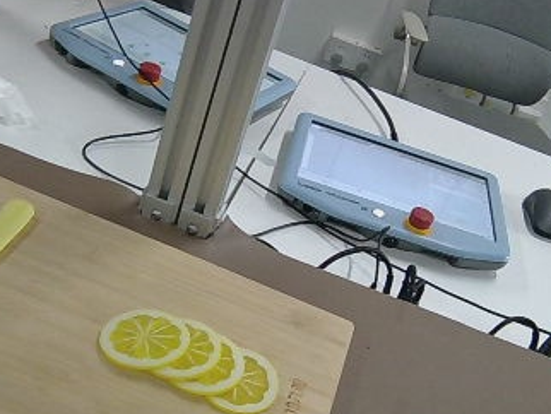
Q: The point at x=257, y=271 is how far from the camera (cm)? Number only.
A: 65.4
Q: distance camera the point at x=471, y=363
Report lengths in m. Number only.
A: 0.650
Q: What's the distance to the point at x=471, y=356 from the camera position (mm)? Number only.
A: 658
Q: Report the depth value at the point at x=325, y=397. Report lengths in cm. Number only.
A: 54.7
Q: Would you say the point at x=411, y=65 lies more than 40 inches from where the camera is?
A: Yes.
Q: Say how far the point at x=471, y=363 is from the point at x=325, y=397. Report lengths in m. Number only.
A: 0.164
